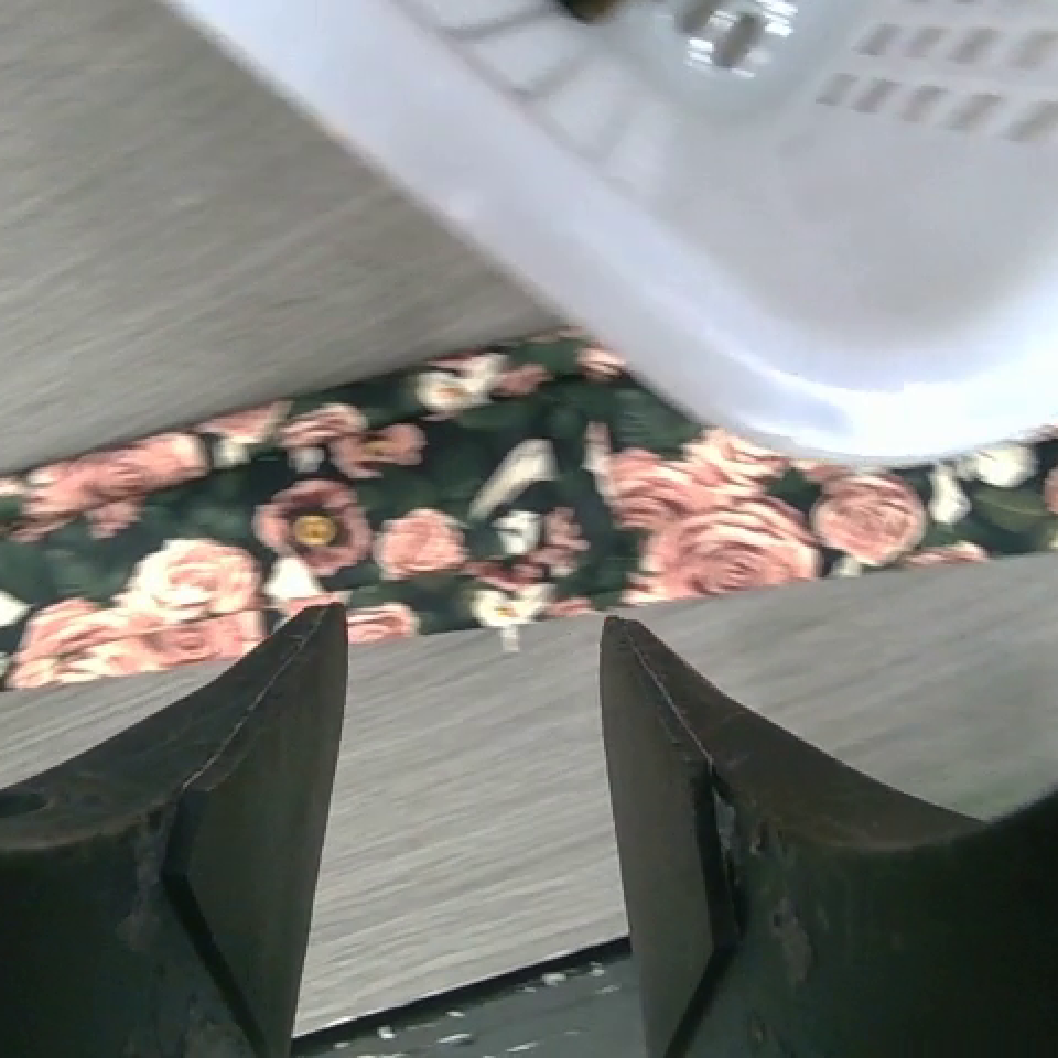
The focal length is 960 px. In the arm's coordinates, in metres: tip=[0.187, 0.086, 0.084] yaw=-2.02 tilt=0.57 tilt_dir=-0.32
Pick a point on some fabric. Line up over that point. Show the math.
Fabric: pixel (483, 490)
Going straight down, the gripper lands at: (499, 516)
Error right in the image ≈ -0.004 m
Error up in the image ≈ 0.005 m
Image right, in the arm's axes = (cos(yaw), sin(yaw)) = (cos(-2.02), sin(-2.02)) = (-0.434, -0.901)
Image up, in the arm's axes = (-sin(yaw), cos(yaw)) = (0.901, -0.434)
Move = error right * image right + error up * image up = -0.004 * (-0.434, -0.901) + 0.005 * (0.901, -0.434) = (0.006, 0.001) m
New position = tip + move = (0.187, 0.086) + (0.006, 0.001) = (0.193, 0.087) m
Length of the move = sqrt(0.006^2 + 0.001^2) = 0.006 m
Lined up to begin with (within 0.02 m)? 0.006 < 0.02, so yes
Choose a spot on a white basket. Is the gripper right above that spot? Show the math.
White basket: pixel (887, 210)
Going straight down, the gripper lands at: (499, 516)
Error right in the image ≈ 0.057 m
Error up in the image ≈ 0.063 m
Image right, in the arm's axes = (cos(yaw), sin(yaw)) = (cos(-2.02), sin(-2.02)) = (-0.434, -0.901)
Image up, in the arm's axes = (-sin(yaw), cos(yaw)) = (0.901, -0.434)
Move = error right * image right + error up * image up = 0.057 * (-0.434, -0.901) + 0.063 * (0.901, -0.434) = (0.032, -0.079) m
New position = tip + move = (0.187, 0.086) + (0.032, -0.079) = (0.219, 0.007) m
Length of the move = sqrt(0.032^2 + (-0.079)^2) = 0.085 m
Lined up (within 0.02 m)? 0.085 >= 0.02, so no
